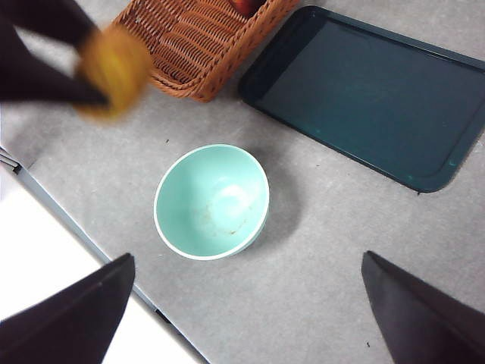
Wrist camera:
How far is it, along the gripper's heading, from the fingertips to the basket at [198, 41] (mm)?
421 mm
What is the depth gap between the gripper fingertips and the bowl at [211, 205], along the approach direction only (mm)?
252 mm
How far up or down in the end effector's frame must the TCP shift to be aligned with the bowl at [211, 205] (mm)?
Down 96 mm
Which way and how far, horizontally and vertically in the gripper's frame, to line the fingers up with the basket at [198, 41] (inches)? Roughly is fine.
Left 3 in, then up 3 in
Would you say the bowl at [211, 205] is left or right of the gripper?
Left
